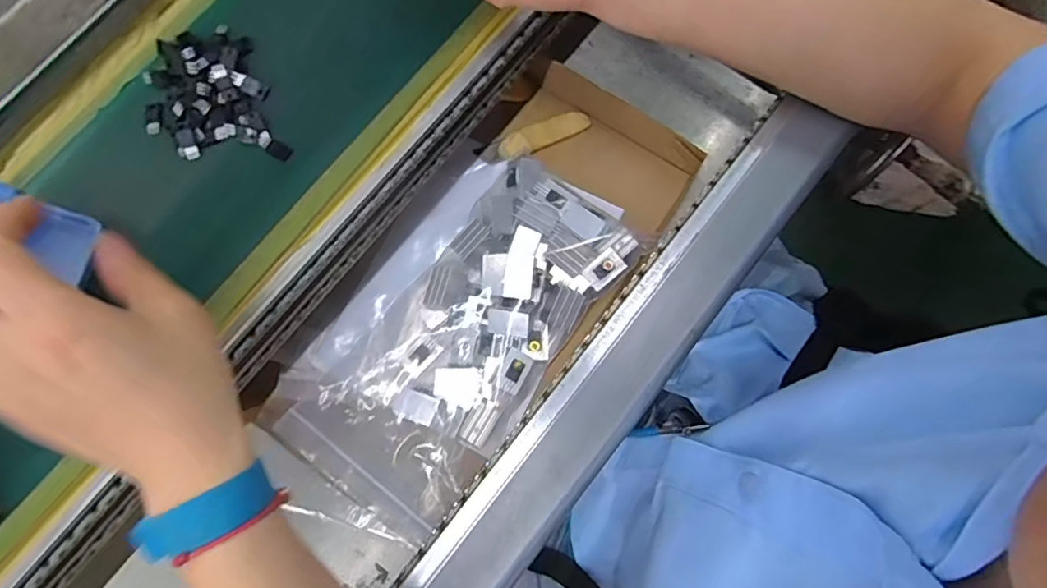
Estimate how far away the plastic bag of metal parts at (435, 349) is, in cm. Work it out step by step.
Edge pixels: (609, 203), (355, 523)
True span ≈ 30.7 cm
Span in the image = √((609 - 355)² + (523 - 203)²) = 409 px
Focal length ≈ 550 px
Distance from the camera = focal length × true span / span in the image = 550 × 30.7 / 409 = 41.3 cm
